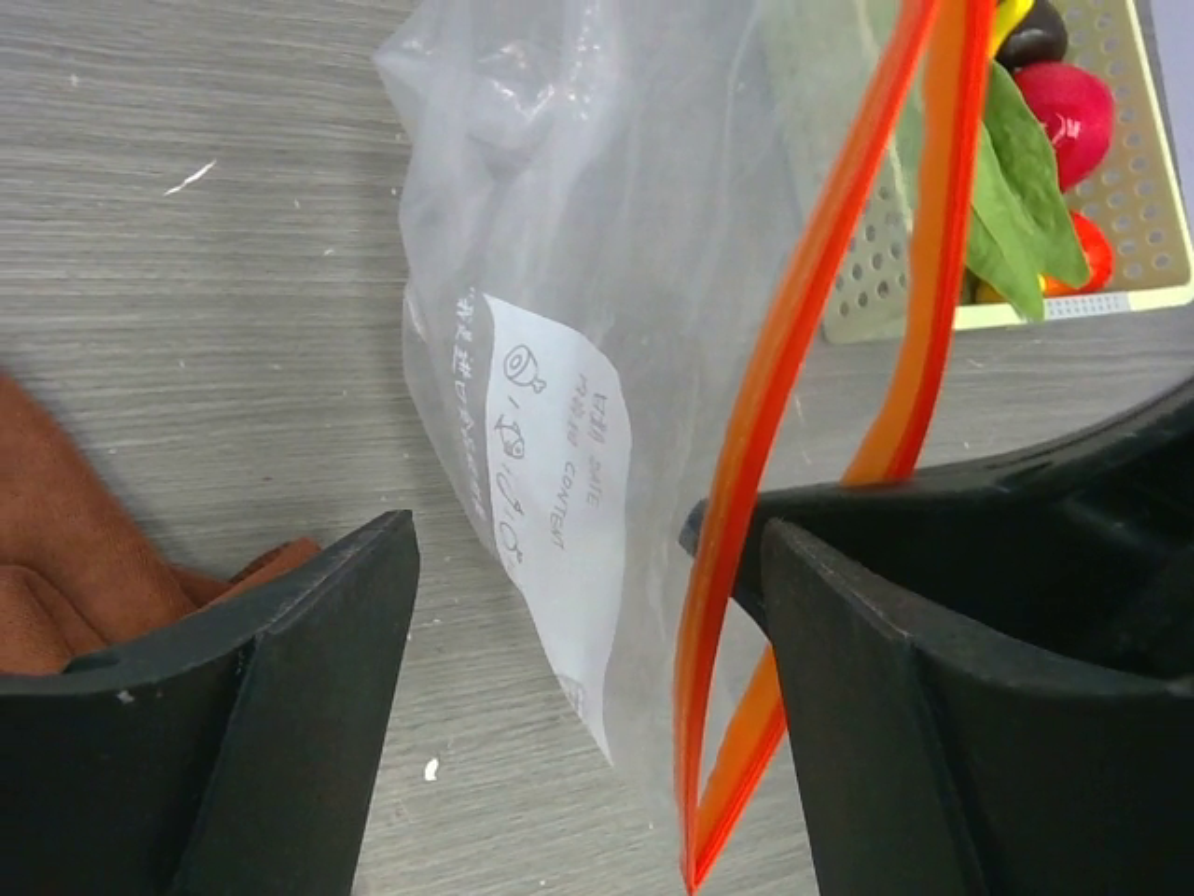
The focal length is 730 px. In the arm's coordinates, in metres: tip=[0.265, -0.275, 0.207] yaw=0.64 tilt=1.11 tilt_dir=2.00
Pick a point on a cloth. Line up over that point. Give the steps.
Cloth: at (88, 587)
Spot straight below the gripper: (423, 562)
Error right in the image ≈ -0.121 m
Error up in the image ≈ -0.012 m
Image right, in the arm's axes = (cos(yaw), sin(yaw)) = (cos(0.64), sin(0.64)) = (0.802, 0.597)
Image up, in the arm's axes = (-sin(yaw), cos(yaw)) = (-0.597, 0.802)
Move = error right × image right + error up × image up = -0.121 × (0.802, 0.597) + (-0.012) × (-0.597, 0.802) = (-0.090, -0.082) m
Target = tip + move = (0.265, -0.275) + (-0.090, -0.082) = (0.175, -0.357) m
Length of the move = √((-0.090)² + (-0.082)²) = 0.122 m
Already lined up (within 0.02 m)? 0.122 ≥ 0.02, so no
